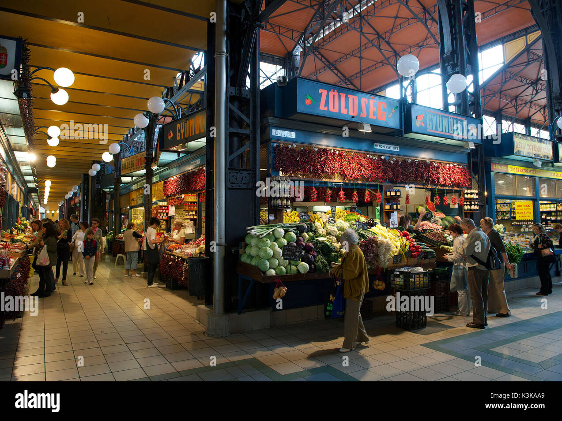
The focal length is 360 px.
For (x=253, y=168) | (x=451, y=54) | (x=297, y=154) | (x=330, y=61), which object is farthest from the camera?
(x=330, y=61)

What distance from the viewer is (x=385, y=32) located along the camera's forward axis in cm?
2083

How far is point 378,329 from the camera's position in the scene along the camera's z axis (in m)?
6.09

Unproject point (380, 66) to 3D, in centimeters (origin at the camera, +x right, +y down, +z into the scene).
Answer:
(650, -937, 2335)

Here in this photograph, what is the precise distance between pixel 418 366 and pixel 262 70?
21906 millimetres

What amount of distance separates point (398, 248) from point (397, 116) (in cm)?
385

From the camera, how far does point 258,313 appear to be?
6.10 meters

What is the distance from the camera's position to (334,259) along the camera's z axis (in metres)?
6.28

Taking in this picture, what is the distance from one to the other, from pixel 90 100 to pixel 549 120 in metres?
15.8

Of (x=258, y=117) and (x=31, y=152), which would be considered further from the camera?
(x=31, y=152)

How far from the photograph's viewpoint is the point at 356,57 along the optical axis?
22.3 m

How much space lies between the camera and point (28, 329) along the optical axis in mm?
5987

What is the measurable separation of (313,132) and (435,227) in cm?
378

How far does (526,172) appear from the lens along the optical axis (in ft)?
43.0

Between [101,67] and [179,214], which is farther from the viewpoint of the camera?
[179,214]

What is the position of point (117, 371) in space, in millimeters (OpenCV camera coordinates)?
(-1947, 1916, 4252)

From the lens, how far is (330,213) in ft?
27.7

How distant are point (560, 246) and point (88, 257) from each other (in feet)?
45.0

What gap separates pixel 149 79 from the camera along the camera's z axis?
9333 millimetres

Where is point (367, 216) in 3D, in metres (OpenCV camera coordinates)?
(2.46, 0.16, 10.26)

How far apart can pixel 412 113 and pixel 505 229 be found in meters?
6.94
